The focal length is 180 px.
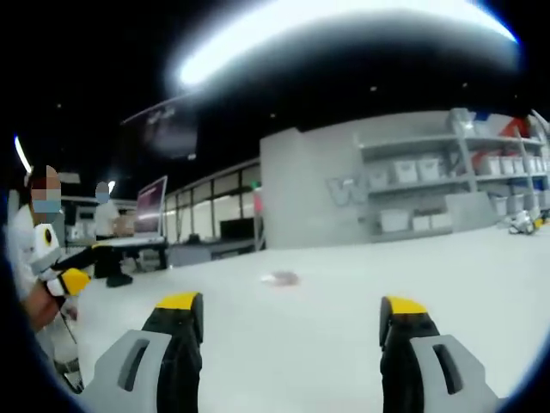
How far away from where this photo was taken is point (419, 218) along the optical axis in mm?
1880

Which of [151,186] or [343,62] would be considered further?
[343,62]

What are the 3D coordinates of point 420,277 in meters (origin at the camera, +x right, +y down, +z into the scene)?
(0.297, 0.143, 0.305)

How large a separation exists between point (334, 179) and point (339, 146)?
22.16 inches

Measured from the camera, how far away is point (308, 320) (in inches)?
9.23

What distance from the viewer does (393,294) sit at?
0.27 metres

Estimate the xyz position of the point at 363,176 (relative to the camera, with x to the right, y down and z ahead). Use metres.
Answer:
(0.903, -0.430, 1.998)

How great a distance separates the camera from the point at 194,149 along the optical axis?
595 millimetres

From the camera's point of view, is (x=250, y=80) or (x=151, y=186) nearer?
(x=151, y=186)

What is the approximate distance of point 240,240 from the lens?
266.9cm

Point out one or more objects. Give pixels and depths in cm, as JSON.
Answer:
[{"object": "white table", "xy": [344, 361], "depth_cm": 12.9}, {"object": "small bag", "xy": [280, 278], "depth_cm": 44.4}]

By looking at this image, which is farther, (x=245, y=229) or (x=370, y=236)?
(x=245, y=229)

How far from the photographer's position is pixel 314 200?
9.270ft

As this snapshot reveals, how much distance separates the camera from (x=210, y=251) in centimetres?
210.2

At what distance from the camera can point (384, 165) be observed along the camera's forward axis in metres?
2.33

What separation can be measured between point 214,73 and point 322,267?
246.6cm

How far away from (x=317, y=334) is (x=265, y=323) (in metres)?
0.08

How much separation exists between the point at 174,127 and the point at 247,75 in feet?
6.13
